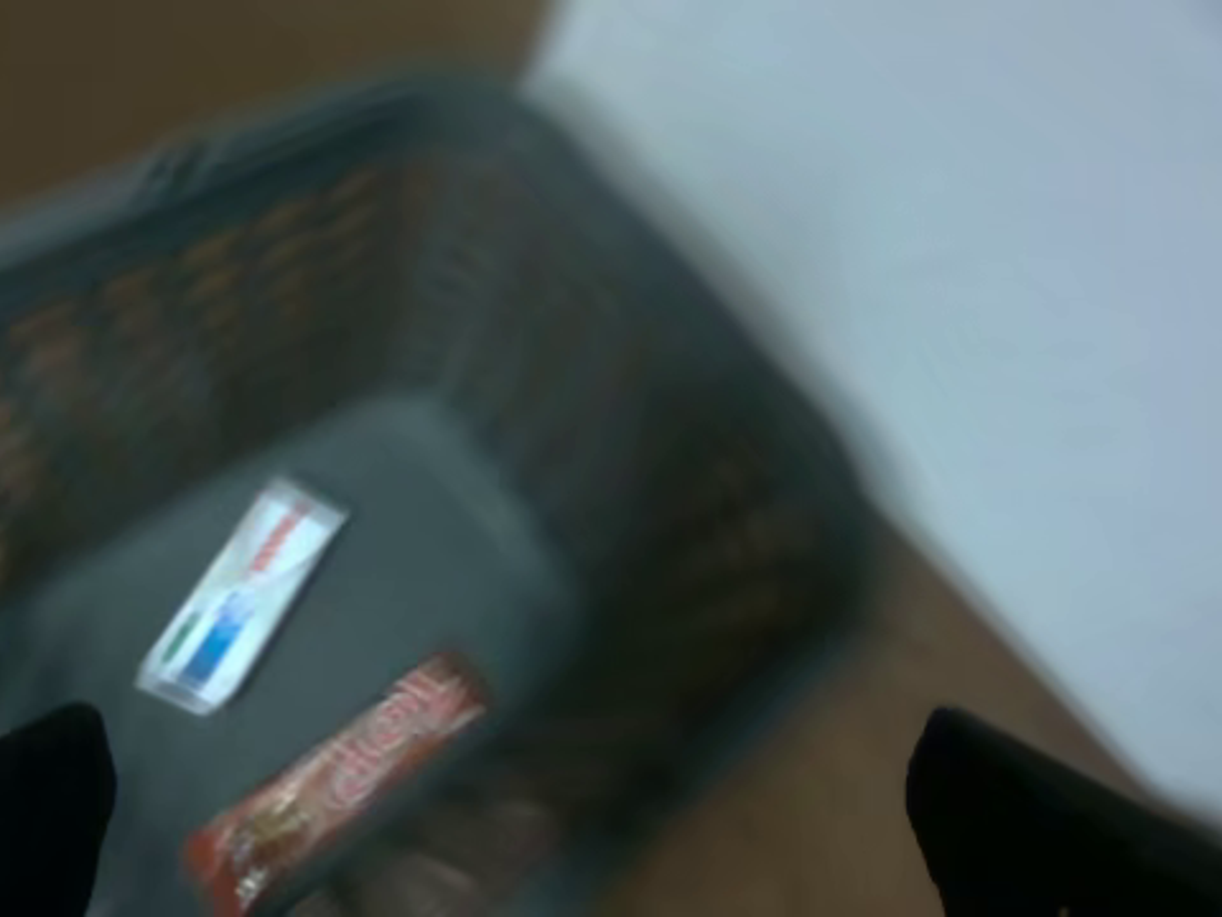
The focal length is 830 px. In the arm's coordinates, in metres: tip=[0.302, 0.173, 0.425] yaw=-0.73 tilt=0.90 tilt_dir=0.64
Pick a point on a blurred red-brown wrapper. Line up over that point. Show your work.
Blurred red-brown wrapper: pixel (342, 762)
Spot straight below the gripper: (321, 812)
Error right in the image: about 0.008 m
Error up in the image: about 0.025 m
Image right, in the arm's axes = (cos(yaw), sin(yaw)) = (cos(-0.73), sin(-0.73)) = (0.745, -0.667)
Image up, in the arm's axes = (-sin(yaw), cos(yaw)) = (0.667, 0.745)
Move = error right * image right + error up * image up = 0.008 * (0.745, -0.667) + 0.025 * (0.667, 0.745) = (0.023, 0.013) m
Goal = tip + move = (0.302, 0.173) + (0.023, 0.013) = (0.325, 0.186) m
Distance to move = sqrt(0.023^2 + 0.013^2) = 0.026 m
Already lined up (within 0.02 m)? 0.026 >= 0.02, so no
